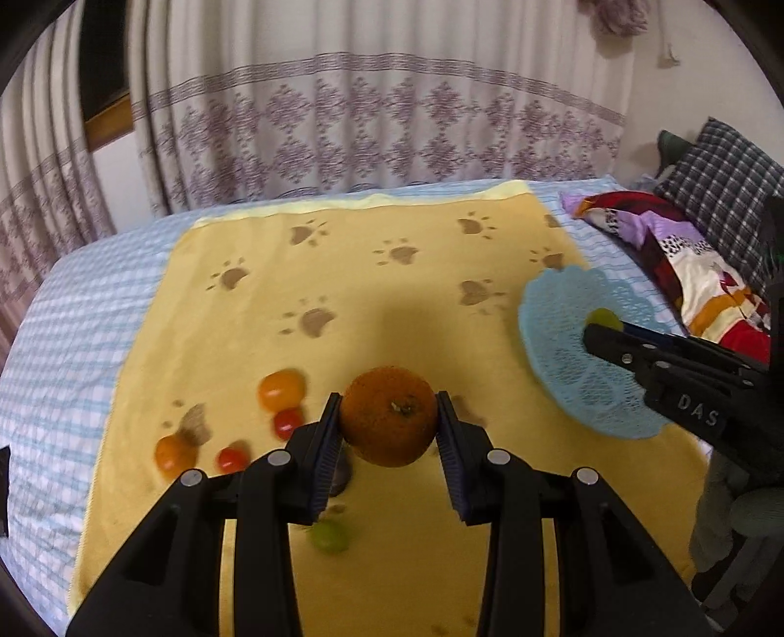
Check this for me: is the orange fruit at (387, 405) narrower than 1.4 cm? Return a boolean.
False

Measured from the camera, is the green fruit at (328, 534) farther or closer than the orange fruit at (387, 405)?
farther

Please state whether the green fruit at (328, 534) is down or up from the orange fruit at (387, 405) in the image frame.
down

